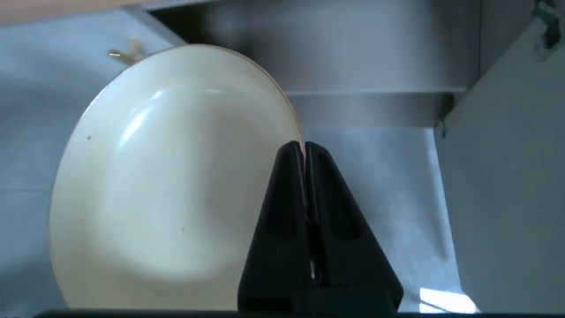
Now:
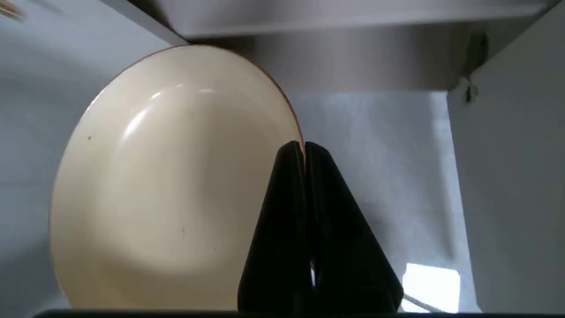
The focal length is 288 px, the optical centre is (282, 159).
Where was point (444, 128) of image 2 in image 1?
[434, 155]
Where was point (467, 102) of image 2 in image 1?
[443, 137]
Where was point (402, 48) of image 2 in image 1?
[398, 95]
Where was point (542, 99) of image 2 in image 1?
[473, 138]
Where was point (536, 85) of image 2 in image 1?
[471, 129]
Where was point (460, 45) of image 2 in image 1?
[438, 96]
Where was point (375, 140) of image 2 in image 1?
[381, 163]
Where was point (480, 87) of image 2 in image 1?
[449, 128]
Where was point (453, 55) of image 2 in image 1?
[435, 102]
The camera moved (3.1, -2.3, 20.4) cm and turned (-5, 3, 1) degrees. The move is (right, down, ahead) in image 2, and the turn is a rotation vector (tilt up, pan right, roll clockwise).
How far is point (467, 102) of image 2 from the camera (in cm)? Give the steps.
Same point in image 1: (443, 137)
Lens distortion: small
Corrected for the turn = (443, 137) rotated by (5, -3, -1) degrees = (425, 110)
Shift in x = 425 - 467 = -42 px
Pixels from centre = 425 - 282 = 143 px
Depth = (focal length * move right - pixels from centre * move ahead) / shift = (288 * 3.1 - 143 * 20.4) / (-42) = (892.8 - 2917.2) / (-42) = -2024.4 / (-42) = 48.2 cm
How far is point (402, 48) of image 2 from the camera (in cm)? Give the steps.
Same point in image 1: (398, 95)
Lens distortion: small
Corrected for the turn = (398, 95) rotated by (5, -3, -1) degrees = (382, 68)
Shift in x = 382 - 402 = -20 px
Pixels from centre = 382 - 282 = 100 px
Depth = (focal length * move right - pixels from centre * move ahead) / shift = (288 * 3.1 - 100 * 20.4) / (-20) = (892.8 - 2040) / (-20) = -1147.2 / (-20) = 57.4 cm
